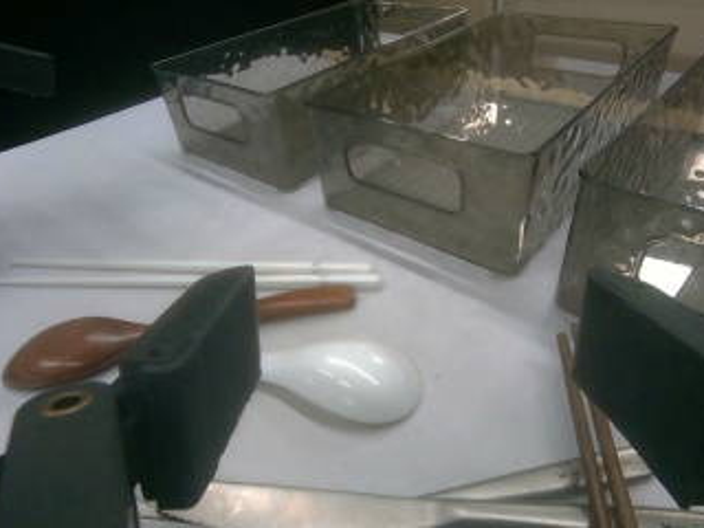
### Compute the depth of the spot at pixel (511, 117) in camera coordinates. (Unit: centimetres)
I'd estimate 43.0 centimetres.

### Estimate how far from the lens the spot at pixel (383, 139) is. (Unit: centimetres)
The depth is 27.0 centimetres.

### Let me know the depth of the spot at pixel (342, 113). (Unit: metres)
Roughly 0.280 metres from the viewpoint.

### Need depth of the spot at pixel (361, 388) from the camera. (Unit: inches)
Roughly 8.5 inches.

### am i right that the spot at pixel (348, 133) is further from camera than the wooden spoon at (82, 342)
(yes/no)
Yes.

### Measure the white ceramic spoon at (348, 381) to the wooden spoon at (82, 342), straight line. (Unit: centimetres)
They're about 13.8 centimetres apart.

